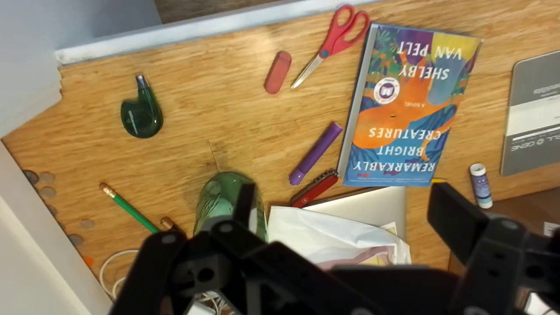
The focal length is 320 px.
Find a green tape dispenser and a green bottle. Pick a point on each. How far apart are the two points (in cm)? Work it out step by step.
Green tape dispenser: pixel (141, 111), depth ≈ 42.0 cm
Green bottle: pixel (225, 185), depth ≈ 44.6 cm
Offset in the image plane ≈ 14.4 cm
Depth offset = 44.6 - 42.0 = 2.6 cm
Total distance = sqrt(offset in the image plane^2 + depth offset^2) = sqrt(14.4^2 + 2.6^2) = 14.6 cm
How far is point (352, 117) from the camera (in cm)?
47.1
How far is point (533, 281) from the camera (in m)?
0.114
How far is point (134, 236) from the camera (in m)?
0.527
